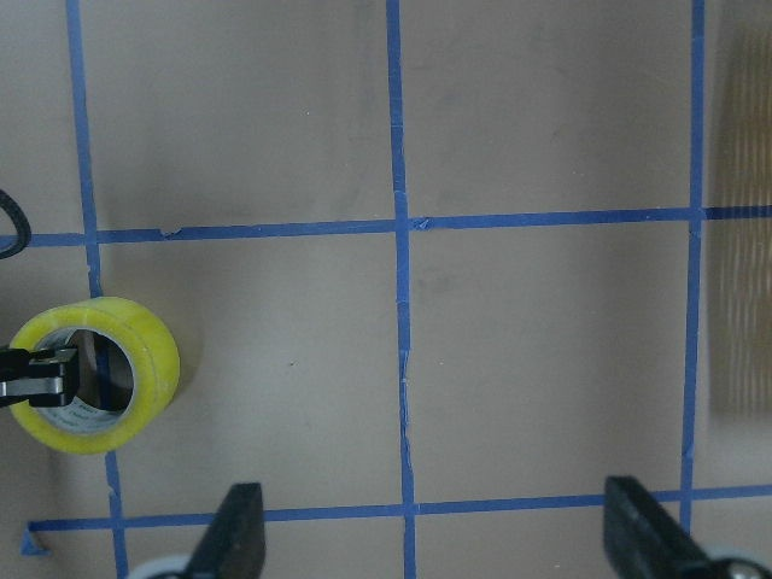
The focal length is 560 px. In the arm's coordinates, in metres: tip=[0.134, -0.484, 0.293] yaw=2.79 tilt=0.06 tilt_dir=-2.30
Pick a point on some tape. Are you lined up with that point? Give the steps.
Tape: at (81, 428)
Spot straight below the gripper: (396, 341)
Error right in the image ≈ -0.239 m
Error up in the image ≈ -0.054 m
Image right, in the arm's axes = (cos(yaw), sin(yaw)) = (cos(2.79), sin(2.79)) = (-0.939, 0.344)
Image up, in the arm's axes = (-sin(yaw), cos(yaw)) = (-0.344, -0.939)
Move = error right × image right + error up × image up = -0.239 × (-0.939, 0.344) + (-0.054) × (-0.344, -0.939) = (0.243, -0.032) m
New position = tip + move = (0.134, -0.484) + (0.243, -0.032) = (0.377, -0.516) m
Distance to move = √(0.243² + (-0.032)²) = 0.245 m
Lined up (within 0.02 m)? 0.245 ≥ 0.02, so no
